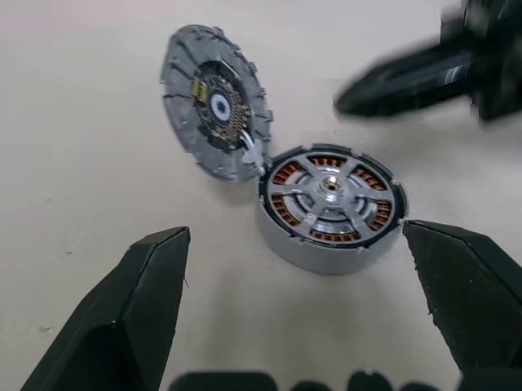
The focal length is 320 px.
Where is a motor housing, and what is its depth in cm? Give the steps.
Pixel: (281, 239)
Edge pixels: (259, 185), (398, 234)
Size in the image = √((398 − 259)² + (234 − 185)²) = 147 px
Physical size ≈ 7.9 cm
Distance from the camera = focal length × physical size ÷ size in the image = 320 × 7.9 ÷ 147 = 17.2 cm
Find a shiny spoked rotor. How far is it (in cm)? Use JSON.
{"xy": [330, 191], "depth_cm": 18.0}
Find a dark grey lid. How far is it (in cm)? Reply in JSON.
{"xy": [216, 101], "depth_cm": 17.3}
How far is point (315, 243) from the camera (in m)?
0.158
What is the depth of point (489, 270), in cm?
6.8
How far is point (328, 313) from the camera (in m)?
0.155
